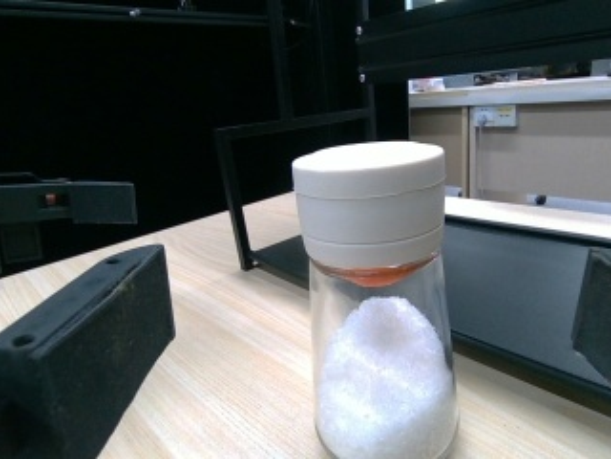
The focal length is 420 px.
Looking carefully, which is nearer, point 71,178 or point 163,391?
point 163,391

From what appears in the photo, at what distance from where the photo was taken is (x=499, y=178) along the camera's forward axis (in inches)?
65.39

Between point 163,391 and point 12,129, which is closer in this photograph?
point 163,391

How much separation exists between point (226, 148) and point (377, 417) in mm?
286

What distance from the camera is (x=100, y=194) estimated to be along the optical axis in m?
0.26

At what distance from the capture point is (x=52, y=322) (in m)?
0.06

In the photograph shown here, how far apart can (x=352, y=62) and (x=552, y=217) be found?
3.878ft

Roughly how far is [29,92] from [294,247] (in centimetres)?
107.8

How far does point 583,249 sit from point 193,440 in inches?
13.71

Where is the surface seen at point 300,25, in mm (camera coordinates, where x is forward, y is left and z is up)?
(1489, 15, 730)

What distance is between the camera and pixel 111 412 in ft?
0.24

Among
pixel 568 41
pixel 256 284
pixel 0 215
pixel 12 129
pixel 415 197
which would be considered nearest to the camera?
pixel 415 197

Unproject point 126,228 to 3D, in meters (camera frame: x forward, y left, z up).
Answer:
(1.375, 0.573, 0.003)

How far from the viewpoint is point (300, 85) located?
5.310 ft

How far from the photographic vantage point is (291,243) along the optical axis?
439mm

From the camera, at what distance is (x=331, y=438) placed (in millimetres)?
181

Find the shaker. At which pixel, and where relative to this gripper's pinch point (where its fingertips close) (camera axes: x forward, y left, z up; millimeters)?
(377, 297), offset (39, -10, -18)

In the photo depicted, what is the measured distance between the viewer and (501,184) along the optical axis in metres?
1.66
